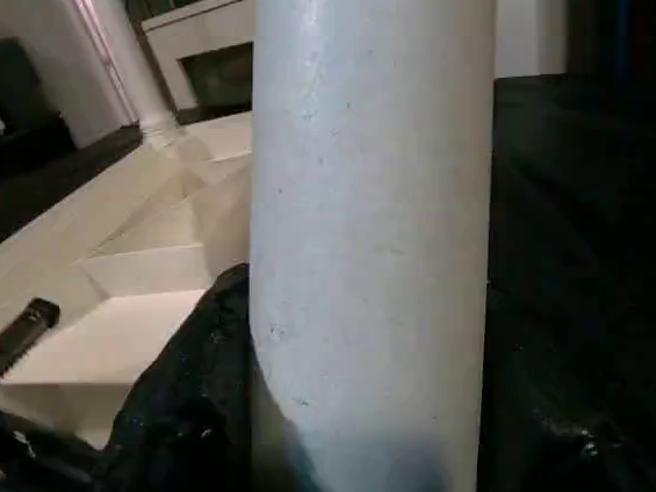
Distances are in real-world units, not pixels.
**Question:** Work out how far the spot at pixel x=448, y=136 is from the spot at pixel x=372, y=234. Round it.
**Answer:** 2 centimetres

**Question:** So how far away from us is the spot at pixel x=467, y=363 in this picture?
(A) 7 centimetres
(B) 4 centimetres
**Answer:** (A)

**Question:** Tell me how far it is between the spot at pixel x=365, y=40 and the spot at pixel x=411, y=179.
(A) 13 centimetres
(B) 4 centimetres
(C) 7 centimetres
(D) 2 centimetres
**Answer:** (D)

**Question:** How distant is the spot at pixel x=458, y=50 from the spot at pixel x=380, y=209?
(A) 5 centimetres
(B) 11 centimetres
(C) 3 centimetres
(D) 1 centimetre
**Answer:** (C)

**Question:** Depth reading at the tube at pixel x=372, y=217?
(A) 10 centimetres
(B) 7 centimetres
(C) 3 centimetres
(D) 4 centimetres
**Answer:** (B)

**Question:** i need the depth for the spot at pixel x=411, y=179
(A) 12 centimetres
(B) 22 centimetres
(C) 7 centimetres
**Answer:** (C)

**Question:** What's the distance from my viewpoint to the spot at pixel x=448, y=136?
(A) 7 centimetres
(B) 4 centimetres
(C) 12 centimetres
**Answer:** (A)

